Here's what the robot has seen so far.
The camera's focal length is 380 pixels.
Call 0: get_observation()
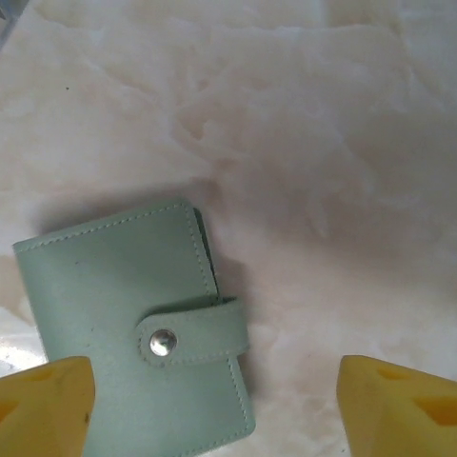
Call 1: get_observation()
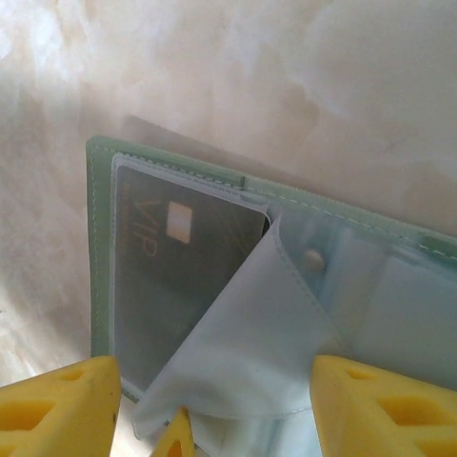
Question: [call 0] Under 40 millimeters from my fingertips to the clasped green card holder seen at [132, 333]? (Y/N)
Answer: N

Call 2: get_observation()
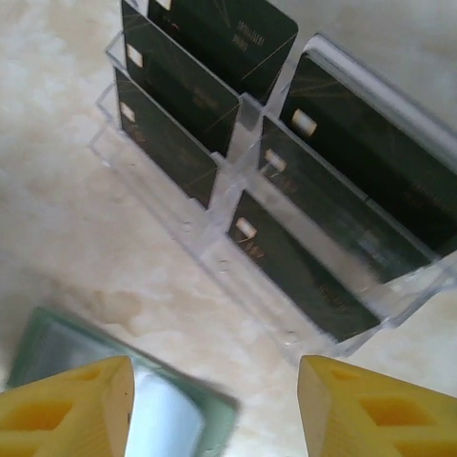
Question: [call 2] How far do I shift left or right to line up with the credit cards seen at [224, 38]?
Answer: That's 5 millimeters right.

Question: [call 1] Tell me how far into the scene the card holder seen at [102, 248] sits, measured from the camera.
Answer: Around 134 millimeters.

